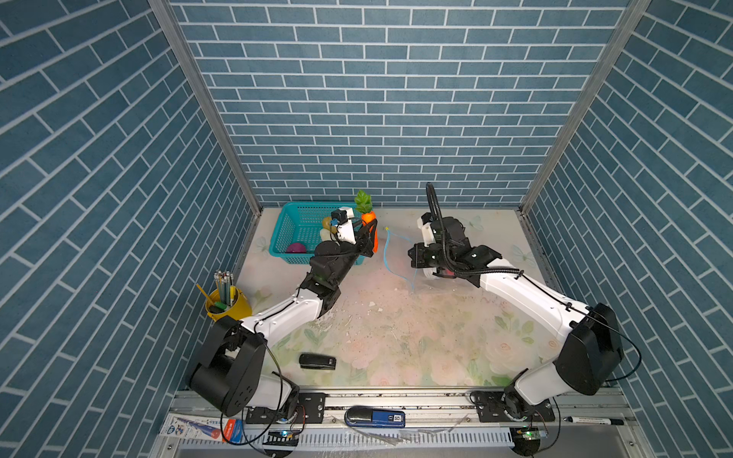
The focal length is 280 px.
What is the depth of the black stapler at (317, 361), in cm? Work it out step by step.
Actual size ~ 11.1 cm
Endpoints: (297, 361), (337, 361)
Size in pixels = 337 - 297 = 40 px
Depth = focal length * actual size / size in pixels = 280 * 11.1 / 40 = 77.7 cm
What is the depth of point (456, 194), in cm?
121.7
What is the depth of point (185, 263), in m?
0.807
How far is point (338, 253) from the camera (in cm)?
61.5
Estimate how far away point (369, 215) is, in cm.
75.5
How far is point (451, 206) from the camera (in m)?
1.279
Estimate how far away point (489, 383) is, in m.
0.799
